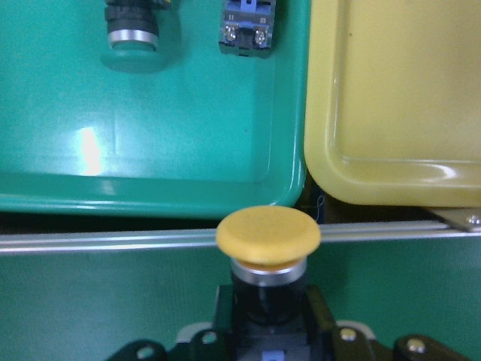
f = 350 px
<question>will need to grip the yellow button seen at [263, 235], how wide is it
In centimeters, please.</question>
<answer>3.9 centimeters</answer>
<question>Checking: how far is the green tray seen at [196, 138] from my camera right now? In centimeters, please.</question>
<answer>23.8 centimeters</answer>
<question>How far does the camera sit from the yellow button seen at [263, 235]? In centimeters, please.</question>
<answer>13.0 centimeters</answer>
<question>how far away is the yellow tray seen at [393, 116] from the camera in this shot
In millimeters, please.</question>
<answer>232 millimeters</answer>
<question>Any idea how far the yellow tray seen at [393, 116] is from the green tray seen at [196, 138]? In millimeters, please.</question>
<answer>132 millimeters</answer>
